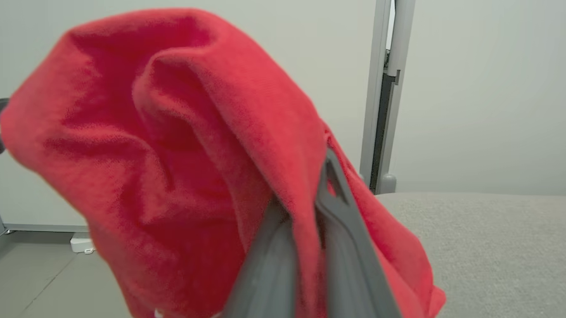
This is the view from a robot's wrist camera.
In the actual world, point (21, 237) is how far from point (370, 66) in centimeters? ~108.1 centimetres
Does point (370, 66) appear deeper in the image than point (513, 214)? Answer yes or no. Yes
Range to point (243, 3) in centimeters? ~60.7 centimetres
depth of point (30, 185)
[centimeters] ~82.6 centimetres
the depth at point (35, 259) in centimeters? ~87.4 centimetres
